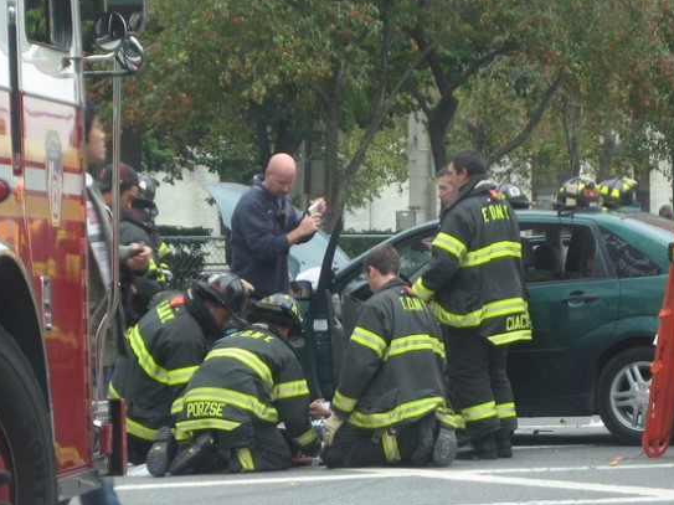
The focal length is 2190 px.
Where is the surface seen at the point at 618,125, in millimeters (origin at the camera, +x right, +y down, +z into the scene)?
(5221, -2346, 40733)

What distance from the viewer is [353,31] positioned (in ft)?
103

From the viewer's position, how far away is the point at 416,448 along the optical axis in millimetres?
12920

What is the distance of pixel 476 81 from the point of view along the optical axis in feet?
146

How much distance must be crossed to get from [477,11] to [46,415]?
25.3m

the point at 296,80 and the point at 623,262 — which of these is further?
the point at 296,80

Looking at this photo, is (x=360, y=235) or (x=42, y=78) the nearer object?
(x=42, y=78)

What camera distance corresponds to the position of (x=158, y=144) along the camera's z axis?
50276 millimetres

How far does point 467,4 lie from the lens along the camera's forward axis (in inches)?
1234

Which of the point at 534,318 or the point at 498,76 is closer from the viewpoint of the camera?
the point at 534,318

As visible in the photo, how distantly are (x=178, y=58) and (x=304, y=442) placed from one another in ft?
61.9

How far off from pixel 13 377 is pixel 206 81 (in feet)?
84.4

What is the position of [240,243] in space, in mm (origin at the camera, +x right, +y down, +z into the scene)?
(-623, -56, 14117)

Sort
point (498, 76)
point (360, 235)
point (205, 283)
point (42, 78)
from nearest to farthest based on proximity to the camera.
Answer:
point (42, 78), point (205, 283), point (360, 235), point (498, 76)

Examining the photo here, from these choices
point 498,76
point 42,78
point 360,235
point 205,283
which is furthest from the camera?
point 498,76

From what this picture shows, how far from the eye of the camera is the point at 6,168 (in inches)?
266

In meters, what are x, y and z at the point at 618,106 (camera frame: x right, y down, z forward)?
(4.54, -2.36, 35.44)

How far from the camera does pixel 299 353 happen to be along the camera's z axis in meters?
14.3

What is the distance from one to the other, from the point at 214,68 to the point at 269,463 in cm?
1937

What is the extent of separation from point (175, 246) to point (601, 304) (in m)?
12.4

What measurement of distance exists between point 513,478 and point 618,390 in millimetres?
1845

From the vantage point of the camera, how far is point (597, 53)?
107ft

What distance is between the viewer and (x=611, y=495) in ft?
36.8
